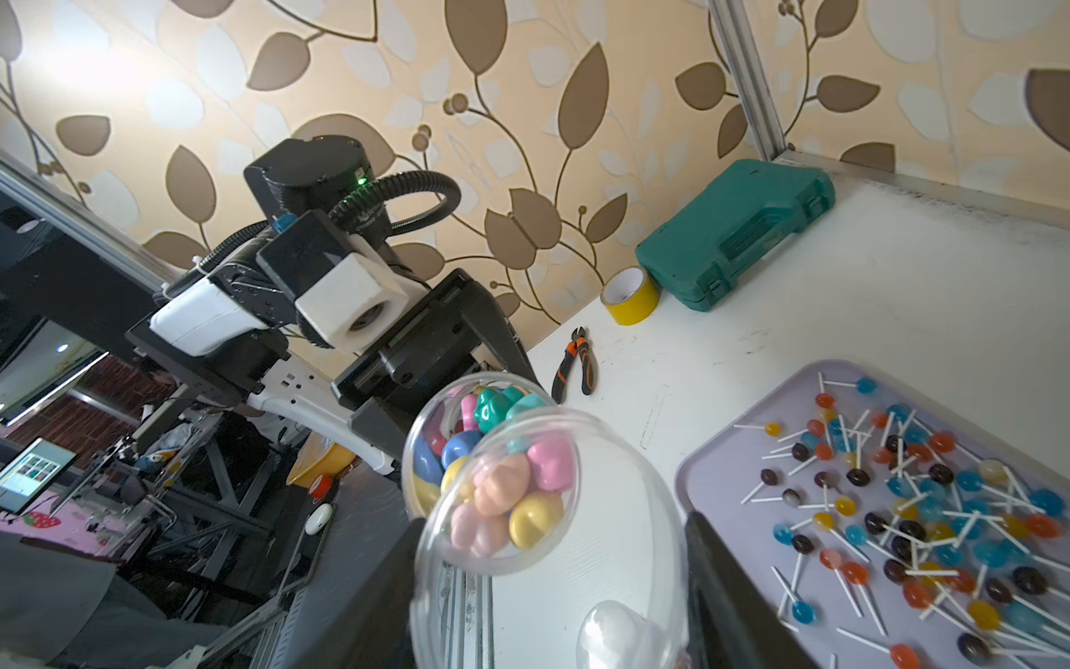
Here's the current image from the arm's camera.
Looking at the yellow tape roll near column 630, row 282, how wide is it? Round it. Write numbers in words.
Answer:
Eight centimetres
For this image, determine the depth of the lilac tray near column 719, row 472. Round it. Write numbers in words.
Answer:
Thirty-nine centimetres
